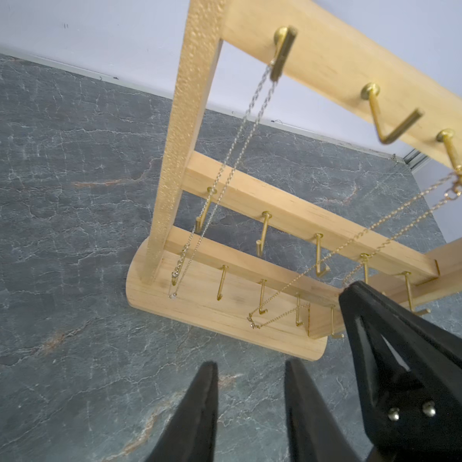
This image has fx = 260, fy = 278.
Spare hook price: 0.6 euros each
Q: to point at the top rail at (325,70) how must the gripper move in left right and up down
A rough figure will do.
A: right by 3 centimeters, up by 9 centimeters
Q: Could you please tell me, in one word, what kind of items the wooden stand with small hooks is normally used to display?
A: Jewellery
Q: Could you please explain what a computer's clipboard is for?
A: It temporarily holds copied or cut content so that it can be pasted elsewhere.
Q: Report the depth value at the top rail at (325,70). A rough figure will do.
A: 10 centimeters
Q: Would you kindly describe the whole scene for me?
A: A pale wooden stand with rows of gold-coloured hooks sits on a dark grey, veined surface, with thin chains hanging from some of the hooks. Black gripper parts reach in from the bottom and right edges. A pale wall is visible behind the stand.
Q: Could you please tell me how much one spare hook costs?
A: 0.6 euros each
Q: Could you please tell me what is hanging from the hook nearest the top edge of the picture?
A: It is a thin, silver-coloured chain.
